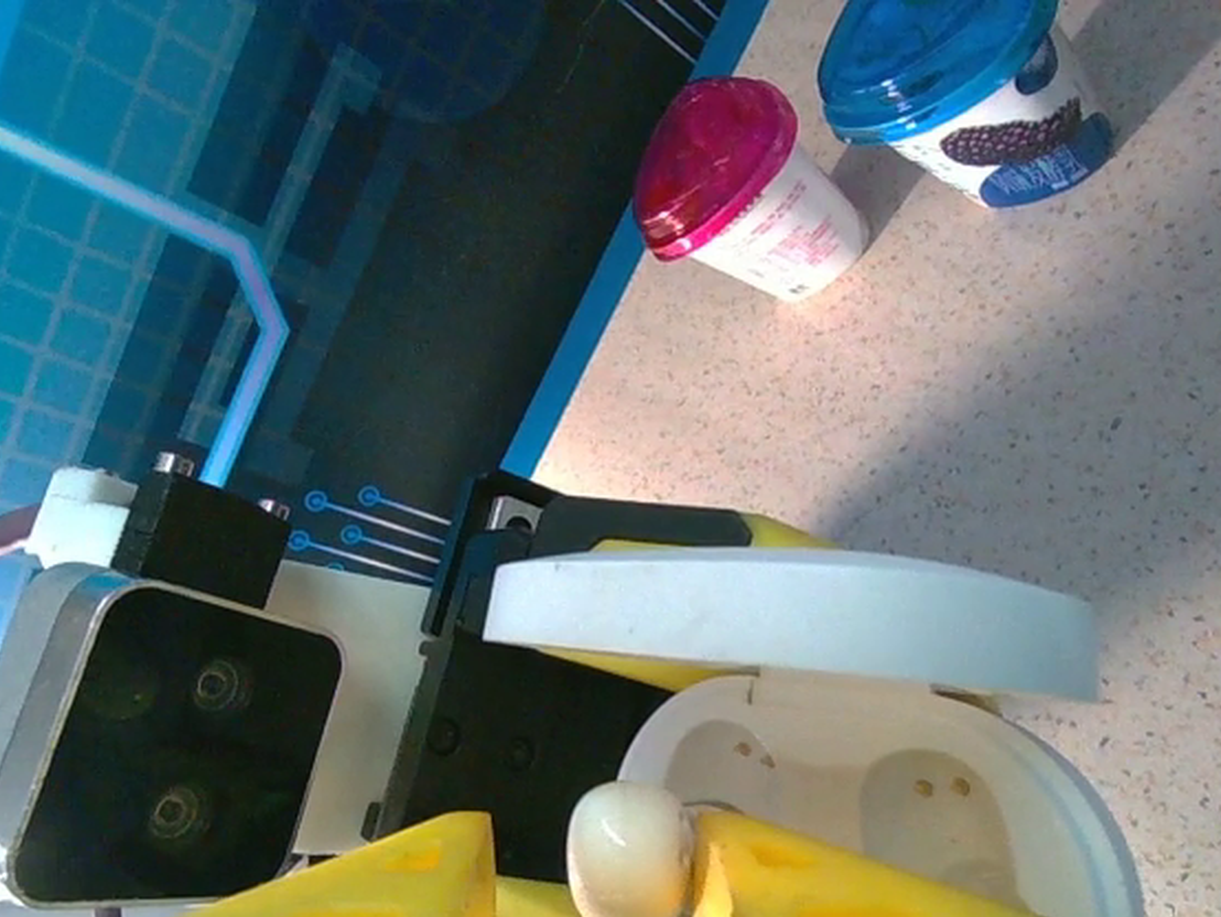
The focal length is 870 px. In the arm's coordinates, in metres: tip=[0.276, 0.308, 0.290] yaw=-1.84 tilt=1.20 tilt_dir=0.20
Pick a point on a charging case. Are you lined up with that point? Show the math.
Charging case: at (933, 818)
Going straight down, the gripper lands: right of the picture
Gap right in the picture ≈ 0.030 m (measured in the arm's xy plane; from this camera angle, the point appears left of the landing spot)
Gap up in the picture ≈ 0.001 m
Picture right, in the arm's axes = (cos(yaw), sin(yaw)) = (cos(-1.84), sin(-1.84)) = (-0.266, -0.964)
Picture up, in the arm's axes = (-sin(yaw), cos(yaw)) = (0.964, -0.266)
Move = gap right × picture right + gap up × picture up = 0.030 × (-0.266, -0.964) + 0.001 × (0.964, -0.266) = (-0.007, -0.029) m
Target = tip + move = (0.276, 0.308) + (-0.007, -0.029) = (0.269, 0.279) m
Length of the move = √((-0.007)² + (-0.029)²) = 0.030 m
Lined up (within 0.02 m)? 0.030 ≥ 0.02, so no
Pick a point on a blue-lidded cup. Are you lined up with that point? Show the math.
Blue-lidded cup: at (955, 76)
Going straight down, the gripper lands: right of the picture
Gap right in the picture ≈ 0.015 m (measured in the arm's xy plane; from this camera angle, the point appears left of the landing spot)
Gap up in the picture ≈ 0.303 m
Picture right, in the arm's axes = (cos(yaw), sin(yaw)) = (cos(-1.84), sin(-1.84)) = (-0.266, -0.964)
Picture up, in the arm's axes = (-sin(yaw), cos(yaw)) = (0.964, -0.266)
Move = gap right × picture right + gap up × picture up = 0.015 × (-0.266, -0.964) + 0.303 × (0.964, -0.266) = (0.288, -0.095) m
Target = tip + move = (0.276, 0.308) + (0.288, -0.095) = (0.564, 0.213) m
Length of the move = √(0.288² + (-0.095)²) = 0.303 m
Lined up (within 0.02 m)? 0.303 ≥ 0.02, so no
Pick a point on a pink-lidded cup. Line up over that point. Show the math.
Pink-lidded cup: at (746, 186)
Going straight down, the gripper lands: right of the picture
Gap right in the picture ≈ -0.087 m
Gap up in the picture ≈ 0.337 m
Picture right, in the arm's axes = (cos(yaw), sin(yaw)) = (cos(-1.84), sin(-1.84)) = (-0.266, -0.964)
Picture up, in the arm's axes = (-sin(yaw), cos(yaw)) = (0.964, -0.266)
Move = gap right × picture right + gap up × picture up = -0.087 × (-0.266, -0.964) + 0.337 × (0.964, -0.266) = (0.348, -0.006) m
Target = tip + move = (0.276, 0.308) + (0.348, -0.006) = (0.624, 0.302) m
Length of the move = √(0.348² + (-0.006)²) = 0.348 m
Lined up before moving (within 0.02 m)? 0.348 ≥ 0.02, so no
